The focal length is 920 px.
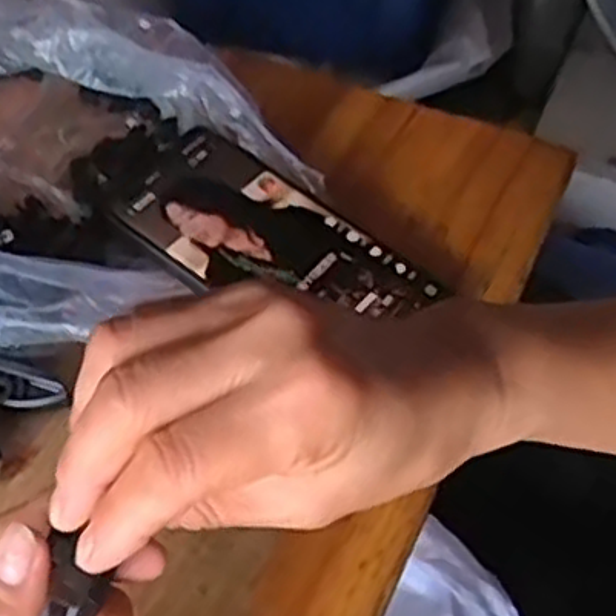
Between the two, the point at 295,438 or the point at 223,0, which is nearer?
the point at 295,438

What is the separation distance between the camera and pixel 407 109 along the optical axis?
541mm

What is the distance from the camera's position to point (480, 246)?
1.573 ft

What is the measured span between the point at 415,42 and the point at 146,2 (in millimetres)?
281

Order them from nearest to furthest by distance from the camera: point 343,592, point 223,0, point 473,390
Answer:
point 473,390 < point 343,592 < point 223,0

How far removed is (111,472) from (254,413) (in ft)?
0.141

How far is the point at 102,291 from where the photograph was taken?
16.14 inches

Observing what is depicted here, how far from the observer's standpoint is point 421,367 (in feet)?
0.839

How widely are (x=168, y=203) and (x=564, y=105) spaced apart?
0.563 m

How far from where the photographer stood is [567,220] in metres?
0.924

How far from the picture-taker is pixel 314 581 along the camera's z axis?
351 mm

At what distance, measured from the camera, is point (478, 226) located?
1.594 feet

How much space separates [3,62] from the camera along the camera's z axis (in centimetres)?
53.5

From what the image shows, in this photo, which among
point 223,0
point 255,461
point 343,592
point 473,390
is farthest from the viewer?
point 223,0

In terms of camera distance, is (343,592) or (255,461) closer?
(255,461)

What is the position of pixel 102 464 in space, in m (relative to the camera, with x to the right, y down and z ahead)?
(-0.053, 0.040, 0.230)

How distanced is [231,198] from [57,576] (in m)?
0.255

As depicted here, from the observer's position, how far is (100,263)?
0.432 m

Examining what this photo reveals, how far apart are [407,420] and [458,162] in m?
0.301

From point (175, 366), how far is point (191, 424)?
1.5cm

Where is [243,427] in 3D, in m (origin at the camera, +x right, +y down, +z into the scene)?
(-0.016, 0.029, 0.217)

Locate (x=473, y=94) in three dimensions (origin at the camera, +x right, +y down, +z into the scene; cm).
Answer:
(18.1, -23.1, 109.7)

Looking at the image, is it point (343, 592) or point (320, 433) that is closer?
point (320, 433)
